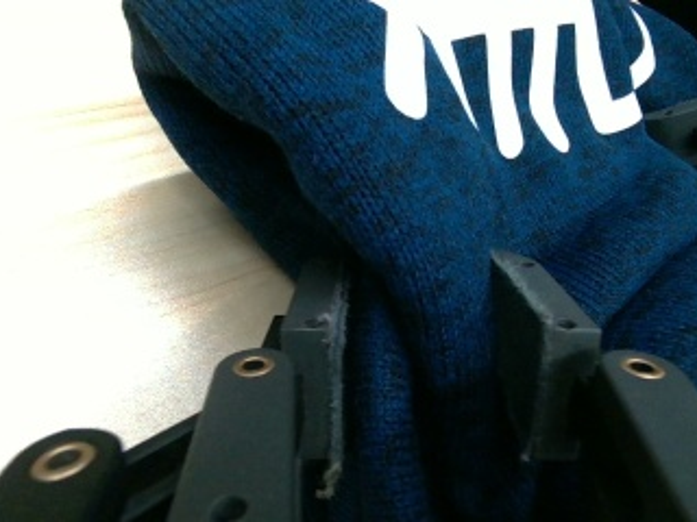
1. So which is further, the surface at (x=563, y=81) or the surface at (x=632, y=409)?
surface at (x=563, y=81)
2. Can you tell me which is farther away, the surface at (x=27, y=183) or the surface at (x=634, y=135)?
surface at (x=634, y=135)
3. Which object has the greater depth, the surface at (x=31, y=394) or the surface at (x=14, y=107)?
surface at (x=14, y=107)
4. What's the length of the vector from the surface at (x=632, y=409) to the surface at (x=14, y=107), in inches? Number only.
5.6
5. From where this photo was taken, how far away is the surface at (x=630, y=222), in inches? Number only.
4.6
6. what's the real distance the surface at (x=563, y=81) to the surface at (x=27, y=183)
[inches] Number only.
5.3
